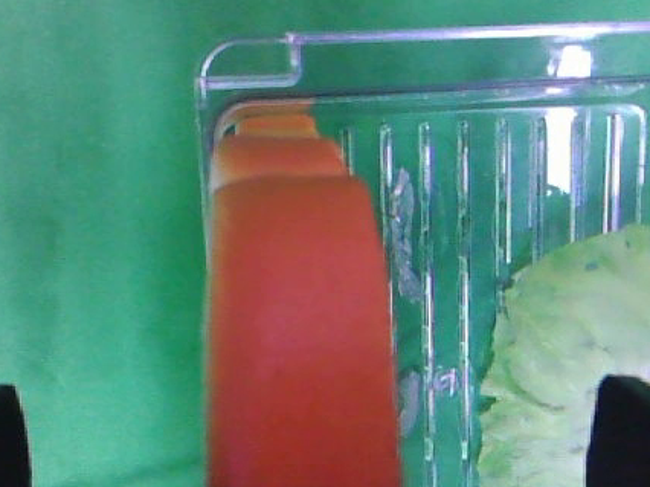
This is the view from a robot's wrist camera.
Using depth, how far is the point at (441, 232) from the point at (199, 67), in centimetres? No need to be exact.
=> Somewhere around 8 centimetres.
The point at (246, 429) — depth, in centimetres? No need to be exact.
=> It's about 8 centimetres away.
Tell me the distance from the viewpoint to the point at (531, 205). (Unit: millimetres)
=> Looks like 217 millimetres.
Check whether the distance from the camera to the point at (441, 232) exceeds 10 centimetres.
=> yes
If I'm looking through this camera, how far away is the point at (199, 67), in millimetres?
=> That's 193 millimetres.
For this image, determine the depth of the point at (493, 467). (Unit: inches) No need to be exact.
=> About 9 inches.
